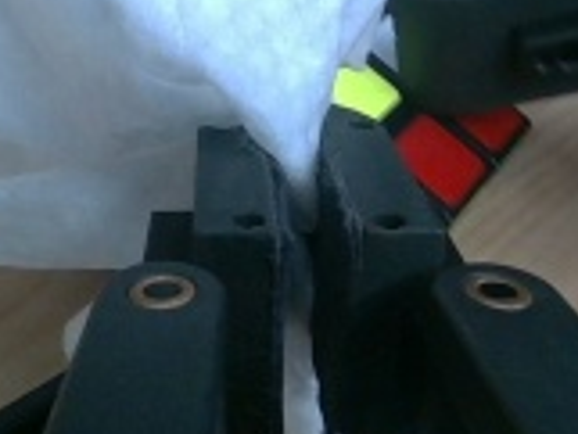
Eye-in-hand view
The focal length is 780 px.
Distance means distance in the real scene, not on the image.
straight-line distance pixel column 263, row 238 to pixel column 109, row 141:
3 cm
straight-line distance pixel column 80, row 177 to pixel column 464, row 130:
7 cm
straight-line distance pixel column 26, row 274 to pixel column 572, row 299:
14 cm
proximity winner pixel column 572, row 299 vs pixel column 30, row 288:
Pixel column 30, row 288
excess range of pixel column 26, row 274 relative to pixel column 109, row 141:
6 cm
